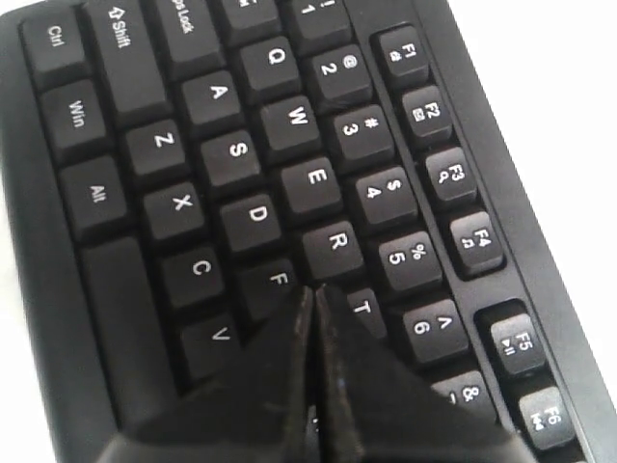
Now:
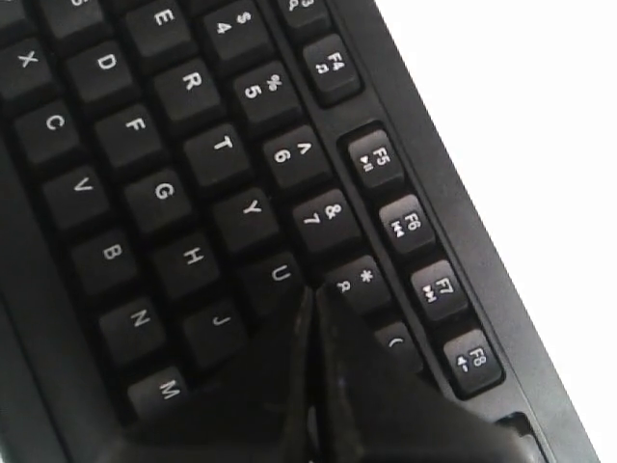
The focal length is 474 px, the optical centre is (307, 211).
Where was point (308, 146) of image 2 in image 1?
[448, 320]
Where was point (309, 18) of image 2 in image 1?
[457, 193]
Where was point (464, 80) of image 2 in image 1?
[588, 251]
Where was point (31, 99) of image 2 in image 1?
[181, 242]
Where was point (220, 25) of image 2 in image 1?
[370, 190]
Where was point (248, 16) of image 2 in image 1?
[397, 184]
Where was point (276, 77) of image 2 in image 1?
[420, 246]
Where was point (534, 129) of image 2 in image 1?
out of view
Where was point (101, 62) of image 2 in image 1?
[253, 213]
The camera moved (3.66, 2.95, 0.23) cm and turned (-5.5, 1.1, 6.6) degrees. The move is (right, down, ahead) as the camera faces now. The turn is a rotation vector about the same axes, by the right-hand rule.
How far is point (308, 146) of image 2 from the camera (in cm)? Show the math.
Same point in image 1: (448, 320)
Lens distortion: small
Corrected for the turn = (448, 320) rotated by (5.5, -1.1, -6.6) degrees = (445, 257)
Disparity in x = 445 - 308 = 137 px
Pixels from centre = 445 - 307 = 138 px
Depth = (focal length * move right - pixels from centre * move ahead) / disparity = (474 * 3.66 - 138 * 0.23) / 137 = (1734.84 - 31.74) / 137 = 1703.1 / 137 = 12.4 cm
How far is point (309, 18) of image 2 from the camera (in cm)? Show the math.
Same point in image 1: (457, 193)
Lens distortion: small
Corrected for the turn = (457, 193) rotated by (5.5, -1.1, -6.6) degrees = (443, 131)
Disparity in x = 443 - 309 = 134 px
Pixels from centre = 443 - 307 = 136 px
Depth = (focal length * move right - pixels from centre * move ahead) / disparity = (474 * 3.66 - 136 * 0.23) / 134 = (1734.84 - 31.28) / 134 = 1703.56 / 134 = 12.7 cm
